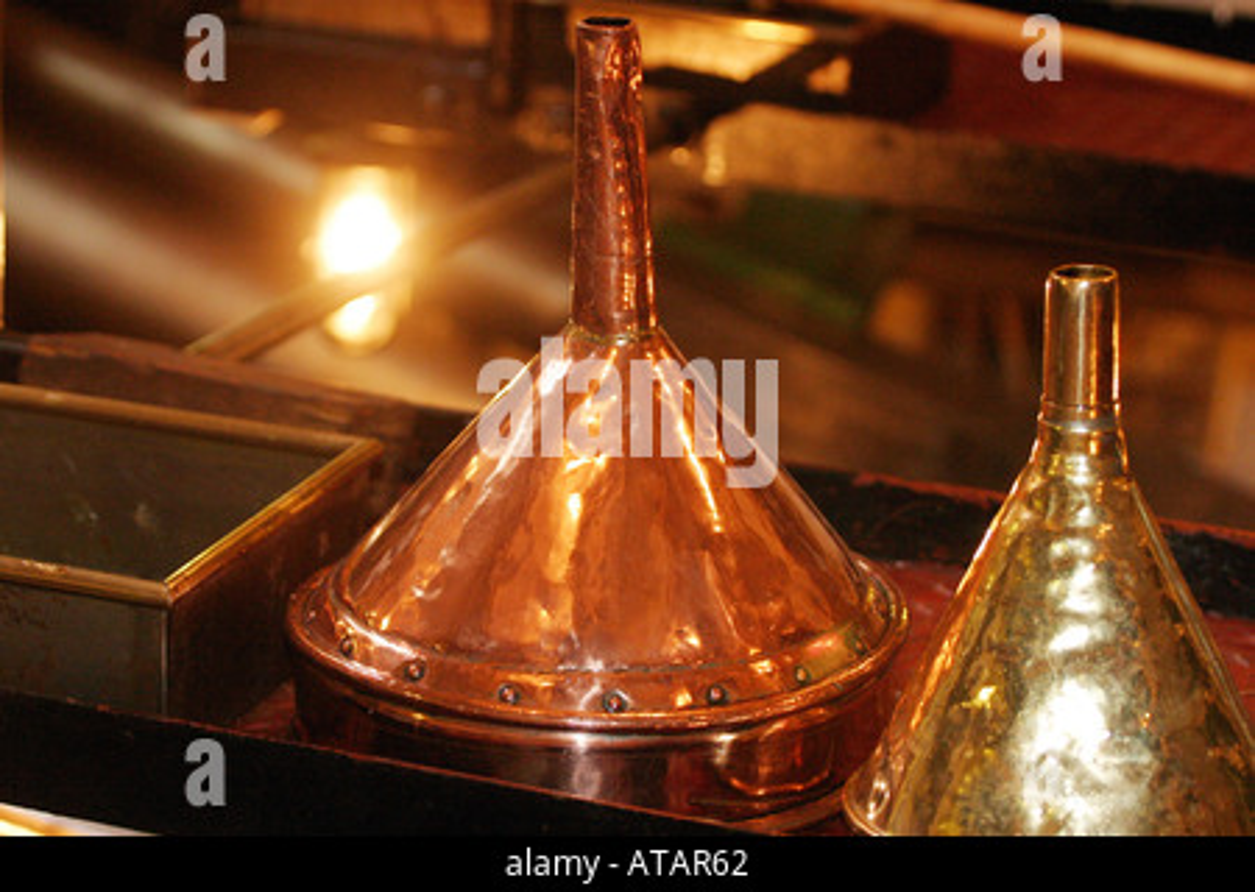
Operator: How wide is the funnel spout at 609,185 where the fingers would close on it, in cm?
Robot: ~2.4 cm
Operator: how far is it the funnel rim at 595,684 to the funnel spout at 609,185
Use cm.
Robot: ~17.5 cm
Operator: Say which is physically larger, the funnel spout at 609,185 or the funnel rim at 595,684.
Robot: the funnel rim
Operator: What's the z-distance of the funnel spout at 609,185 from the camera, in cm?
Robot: ~100.8 cm
